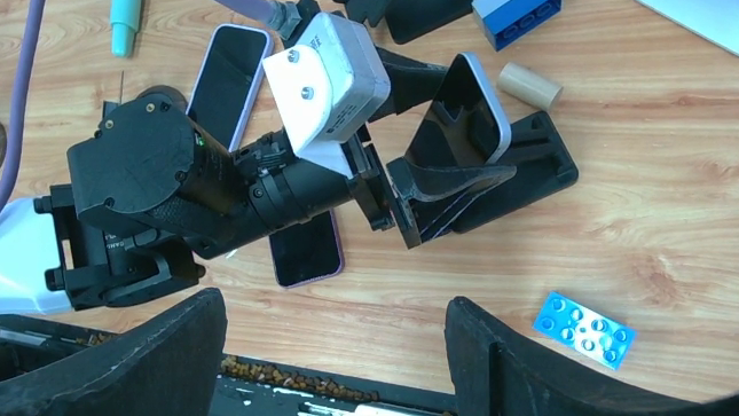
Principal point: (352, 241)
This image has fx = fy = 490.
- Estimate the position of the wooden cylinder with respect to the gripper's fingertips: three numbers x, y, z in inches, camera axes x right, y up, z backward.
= (5.9, 5.9, -10.3)
